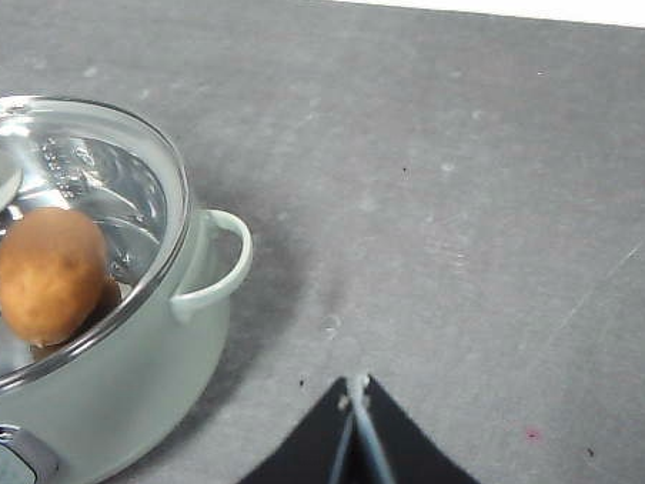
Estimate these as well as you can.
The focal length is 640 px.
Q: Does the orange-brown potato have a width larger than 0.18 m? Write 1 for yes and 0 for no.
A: 0
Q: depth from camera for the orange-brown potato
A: Around 0.385 m
